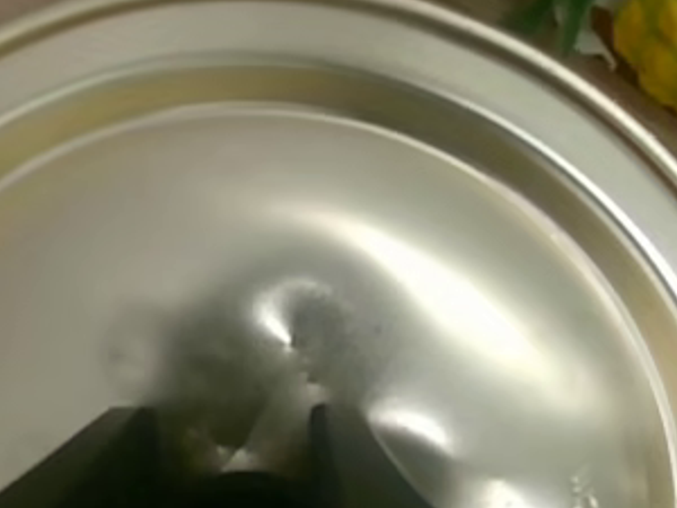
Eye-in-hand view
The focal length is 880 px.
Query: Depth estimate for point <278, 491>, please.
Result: 12.8 centimeters.
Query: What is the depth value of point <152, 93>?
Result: 13.2 centimeters.
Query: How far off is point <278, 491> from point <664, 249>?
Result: 6.7 centimeters.
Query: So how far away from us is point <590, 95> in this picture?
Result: 12.8 centimeters.
